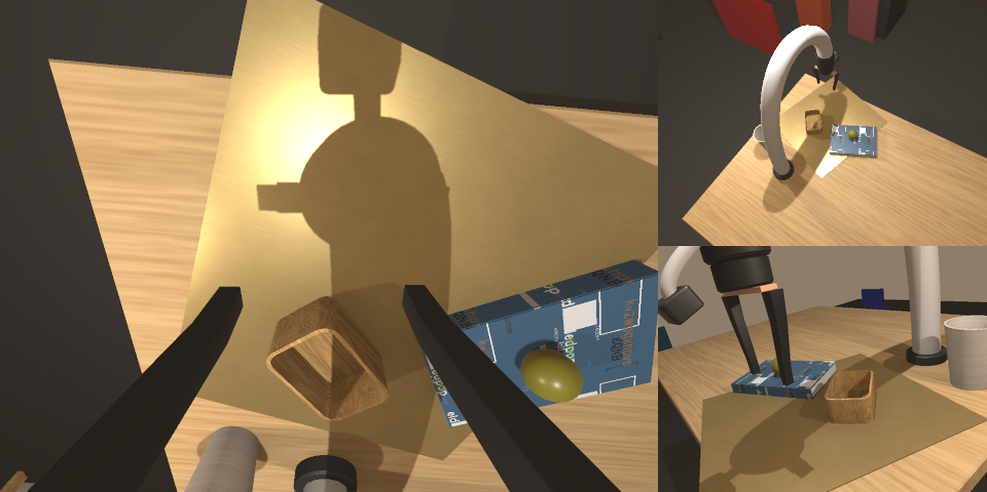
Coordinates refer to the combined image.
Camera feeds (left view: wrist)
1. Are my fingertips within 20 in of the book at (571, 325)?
yes
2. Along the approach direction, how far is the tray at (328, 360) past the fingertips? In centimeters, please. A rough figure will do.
approximately 11 cm
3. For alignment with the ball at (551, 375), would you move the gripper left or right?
right
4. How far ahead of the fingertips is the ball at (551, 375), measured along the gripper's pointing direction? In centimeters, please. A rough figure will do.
approximately 5 cm
